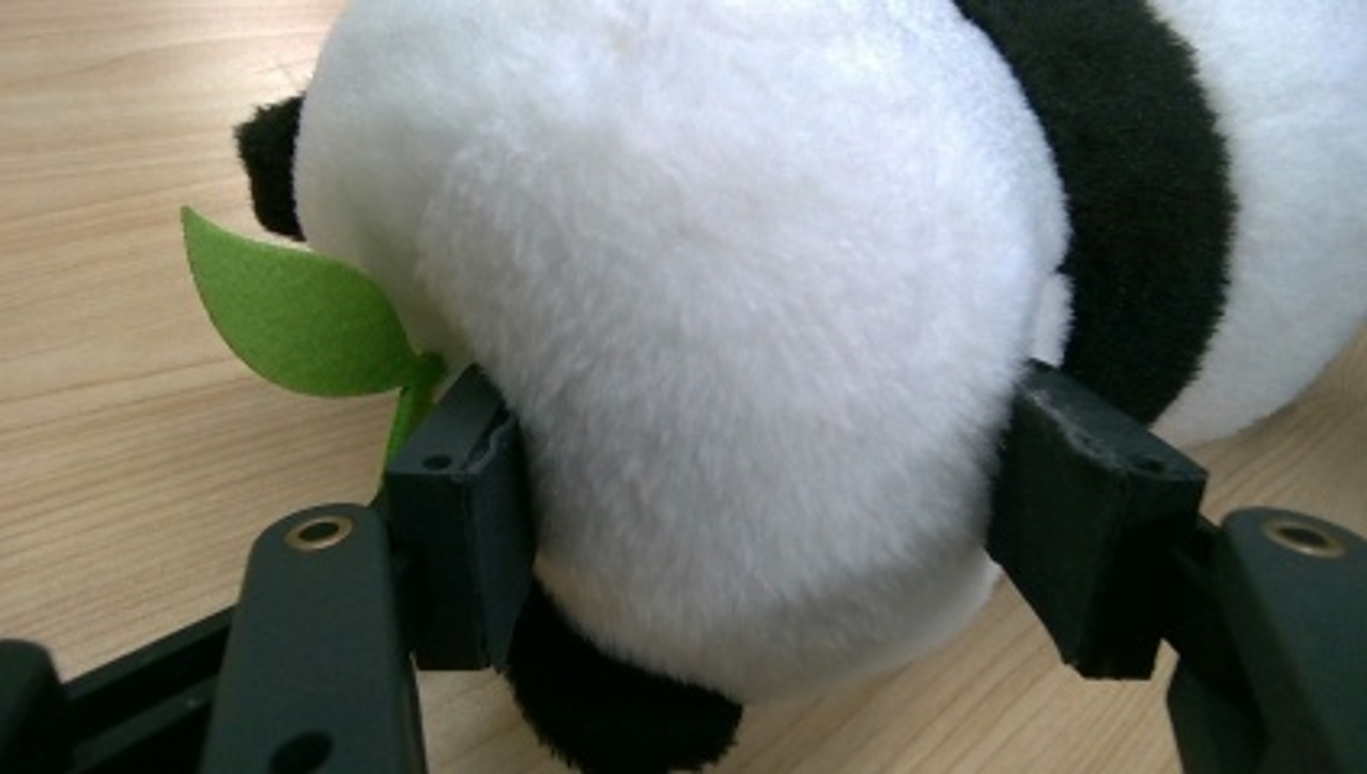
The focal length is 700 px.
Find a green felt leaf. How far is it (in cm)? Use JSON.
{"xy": [301, 314], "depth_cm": 10.0}
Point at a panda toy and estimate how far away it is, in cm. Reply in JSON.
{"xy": [752, 217], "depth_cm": 7.9}
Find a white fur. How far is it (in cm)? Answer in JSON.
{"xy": [701, 204], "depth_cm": 7.9}
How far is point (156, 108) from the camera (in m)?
0.21
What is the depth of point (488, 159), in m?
0.08
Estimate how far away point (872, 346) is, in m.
0.08
